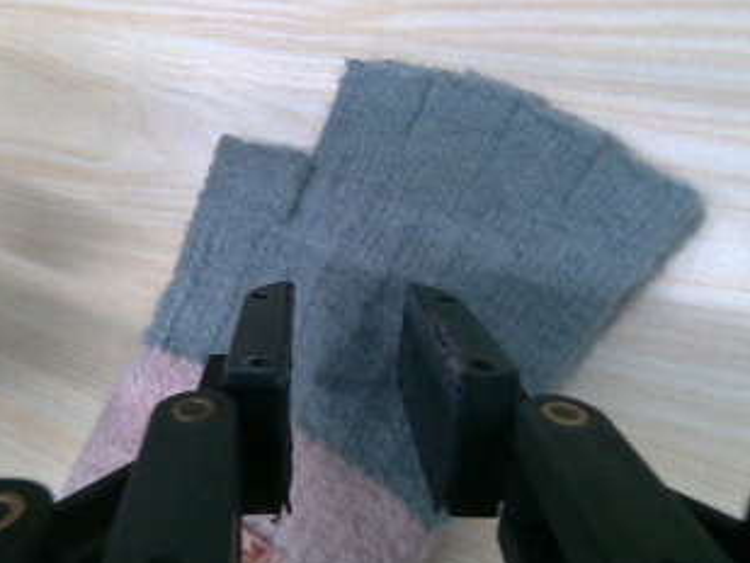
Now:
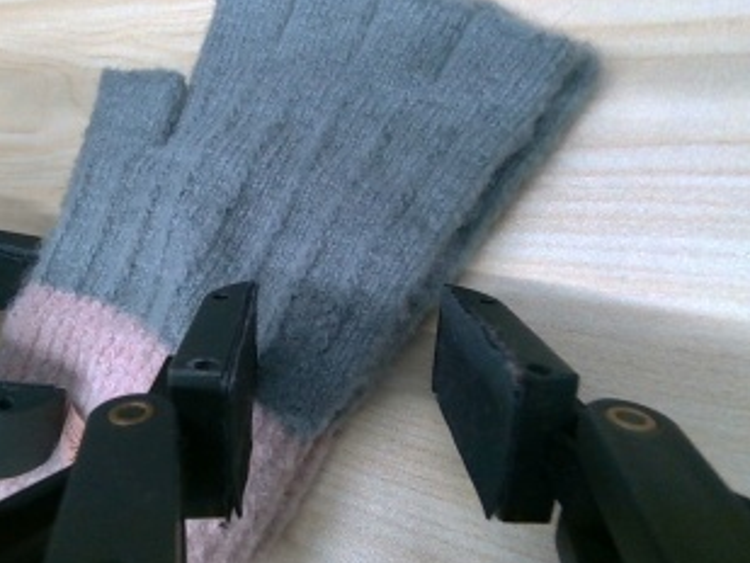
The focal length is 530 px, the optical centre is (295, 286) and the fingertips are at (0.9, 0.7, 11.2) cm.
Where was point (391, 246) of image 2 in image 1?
[523, 361]
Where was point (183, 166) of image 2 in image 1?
[315, 251]
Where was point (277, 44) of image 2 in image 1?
[406, 141]
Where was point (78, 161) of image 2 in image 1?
[193, 225]
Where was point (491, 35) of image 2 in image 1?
[619, 173]
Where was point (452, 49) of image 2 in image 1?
[580, 179]
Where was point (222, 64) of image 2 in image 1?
[349, 151]
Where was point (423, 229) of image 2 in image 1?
[554, 350]
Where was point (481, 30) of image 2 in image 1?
[610, 167]
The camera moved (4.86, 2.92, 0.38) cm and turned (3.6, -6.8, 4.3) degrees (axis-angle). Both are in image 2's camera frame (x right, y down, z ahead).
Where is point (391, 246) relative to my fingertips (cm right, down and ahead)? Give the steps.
Same point in image 1: (523, 361)
Lens distortion: small
Without the rotation = (523, 361) rotated by (-3.6, 6.8, -4.3) degrees = (612, 380)
Disparity in x = 612 − 391 = 221 px
Pixels from centre = 612 − 295 = 317 px
Depth = (focal length × move right − pixels from centre × move ahead) ÷ disparity = (530 × 4.86 − 317 × 0.38) ÷ 221 = (2575.8 − 120.46) ÷ 221 = 2455.34 ÷ 221 = 11.1 cm
Right of the camera = (x − centre x) × depth ÷ focal length = (391 − 295) × 11.1 ÷ 530 = 2.0 cm
Down from the camera = (y − centre y) × depth ÷ focal length = (246 − 286) × 11.1 ÷ 530 = -0.8 cm
Offset = (right, down, depth) − fingertips = (2.0, -0.8, 11.1) − (0.9, 0.7, 11.2) = (1.1, -1.5, -0.1) cm
Is that point where the fingertips would close? maybe
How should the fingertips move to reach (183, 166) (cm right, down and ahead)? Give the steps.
Same point in image 1: (315, 251)
Lens distortion: small
Without the rotation = (315, 251) rotated by (-3.6, 6.8, -4.3) degrees = (377, 280)
Disparity in x = 377 − 183 = 194 px
Pixels from centre = 377 − 295 = 82 px
Depth = (focal length × move right − pixels from centre × move ahead) ÷ disparity = (530 × 4.86 − 82 × 0.38) ÷ 194 = (2575.8 − 31.16) ÷ 194 = 2544.64 ÷ 194 = 13.1 cm
Right of the camera = (x − centre x) × depth ÷ focal length = (183 − 295) × 13.1 ÷ 530 = -2.8 cm
Down from the camera = (y − centre y) × depth ÷ focal length = (166 − 286) × 13.1 ÷ 530 = -3.0 cm
Offset = (right, down, depth) − fingertips = (-2.8, -3.0, 13.1) − (0.9, 0.7, 11.2) = (-3.7, -3.7, 1.9) cm
Is that point where the fingertips would close? no
